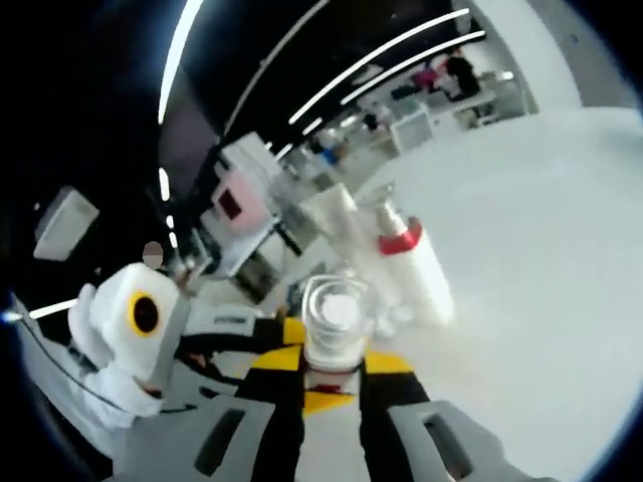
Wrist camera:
### Which one is farther, camera-wise: the spot at column 390, row 428 or the spot at column 318, row 163?
spot at column 318, row 163

### The spot at column 301, row 110 is how far from the camera? [m] Roughly is fine.
3.7

### Work out how far the spot at column 201, row 394 is from the camera's viewpoint. [m] Roughly is fine.
0.1

### Can you tell how far the spot at column 341, row 96 is from the camera? [m] Roughly is fine.
3.4

### Which is closer to the camera if you compare the spot at column 386, row 238 and the spot at column 333, row 88?
spot at column 386, row 238

